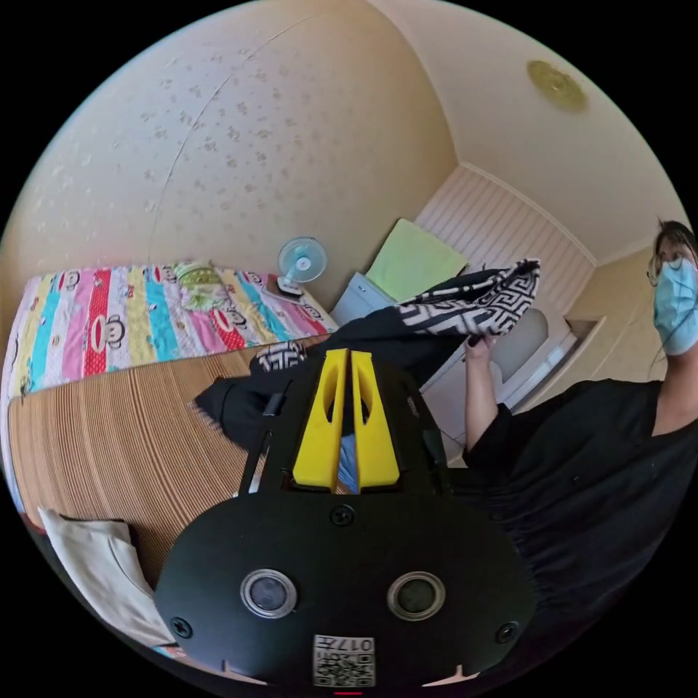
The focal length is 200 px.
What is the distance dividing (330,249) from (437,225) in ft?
5.215

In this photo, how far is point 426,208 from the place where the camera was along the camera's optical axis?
7.673ft

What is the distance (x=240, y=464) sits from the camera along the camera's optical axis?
1.862ft

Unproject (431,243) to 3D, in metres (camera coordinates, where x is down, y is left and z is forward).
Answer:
(-1.339, -0.932, 2.116)

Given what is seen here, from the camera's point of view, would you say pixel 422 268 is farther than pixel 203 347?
Yes

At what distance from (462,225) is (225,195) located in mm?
2698

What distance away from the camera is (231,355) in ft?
2.866

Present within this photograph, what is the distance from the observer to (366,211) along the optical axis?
72.92 inches

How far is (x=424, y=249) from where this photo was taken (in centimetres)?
216.7

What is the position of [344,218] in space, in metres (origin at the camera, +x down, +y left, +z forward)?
(-1.357, 0.088, 1.757)

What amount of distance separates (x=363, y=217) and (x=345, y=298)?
1.065m

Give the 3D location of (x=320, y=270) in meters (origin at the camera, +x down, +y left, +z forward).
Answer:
(-0.692, 0.266, 1.557)

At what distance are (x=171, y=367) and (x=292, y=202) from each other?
1.431 m

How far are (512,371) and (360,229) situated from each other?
2.455 metres

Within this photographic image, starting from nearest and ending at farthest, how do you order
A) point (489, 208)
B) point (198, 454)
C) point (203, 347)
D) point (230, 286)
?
point (198, 454), point (203, 347), point (230, 286), point (489, 208)

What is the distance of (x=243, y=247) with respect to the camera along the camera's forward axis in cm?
131.0

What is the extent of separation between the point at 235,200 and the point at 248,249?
41.9 centimetres

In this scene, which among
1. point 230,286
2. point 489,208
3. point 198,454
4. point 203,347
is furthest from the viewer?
point 489,208

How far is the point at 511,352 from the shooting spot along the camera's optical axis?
2.040m

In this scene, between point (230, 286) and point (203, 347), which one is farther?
point (230, 286)

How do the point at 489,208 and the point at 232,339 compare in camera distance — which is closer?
the point at 232,339

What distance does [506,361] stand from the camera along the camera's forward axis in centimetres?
208.5

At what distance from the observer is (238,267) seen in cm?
140.7
